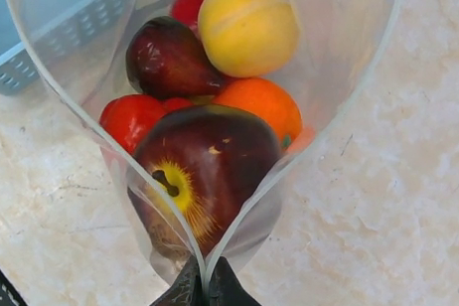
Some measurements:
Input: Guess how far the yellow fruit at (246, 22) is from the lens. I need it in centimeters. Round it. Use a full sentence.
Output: From the viewpoint of this photo, the yellow fruit at (246, 22) is 22 cm away.
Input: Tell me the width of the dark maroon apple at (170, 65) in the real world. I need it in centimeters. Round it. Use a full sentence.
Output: The dark maroon apple at (170, 65) has a width of 5 cm.
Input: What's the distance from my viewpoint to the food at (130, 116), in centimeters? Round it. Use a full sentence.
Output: In this image, the depth of the food at (130, 116) is roughly 22 cm.
